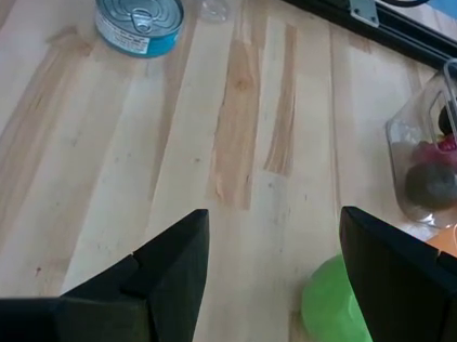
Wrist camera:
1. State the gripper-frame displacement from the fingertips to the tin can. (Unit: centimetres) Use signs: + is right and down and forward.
(-12, -7, +27)
